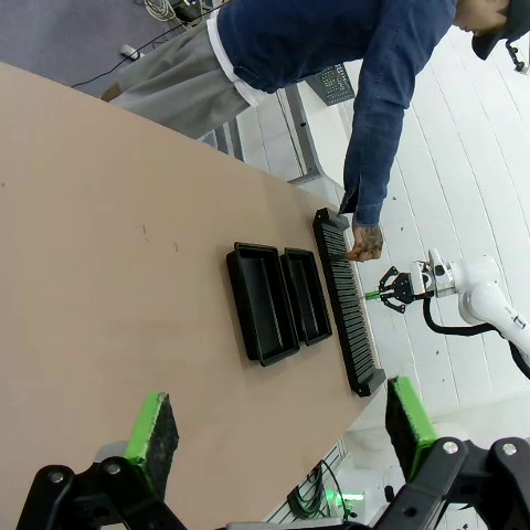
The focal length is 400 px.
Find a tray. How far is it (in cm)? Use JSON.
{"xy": [264, 334], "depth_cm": 64.2}
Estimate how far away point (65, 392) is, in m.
0.304
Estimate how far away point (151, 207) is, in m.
0.477
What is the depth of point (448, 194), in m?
1.953
